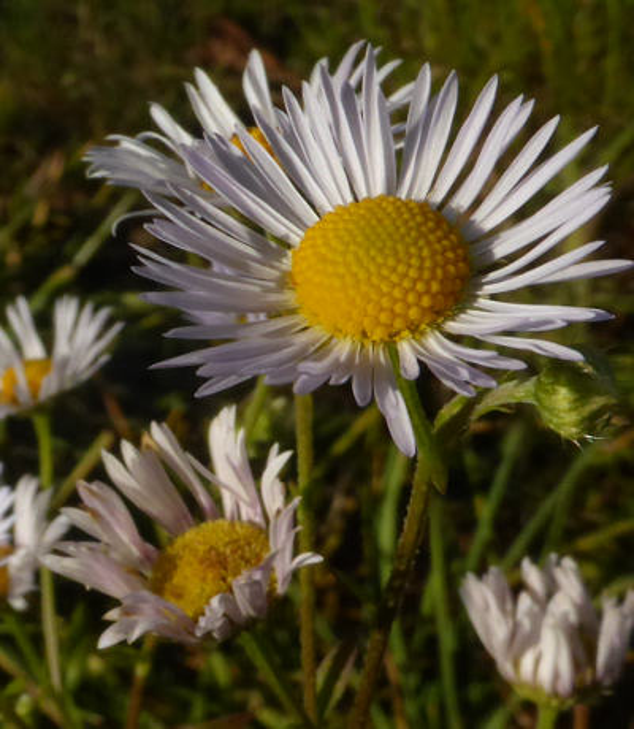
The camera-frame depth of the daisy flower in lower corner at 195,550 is 6.5 centimeters.
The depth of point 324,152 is 6.8 centimeters.
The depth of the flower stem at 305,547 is 6.4 centimeters.
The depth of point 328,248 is 6.5 centimeters.
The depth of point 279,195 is 6.8 centimeters.
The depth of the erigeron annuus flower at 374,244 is 6.4 centimeters.
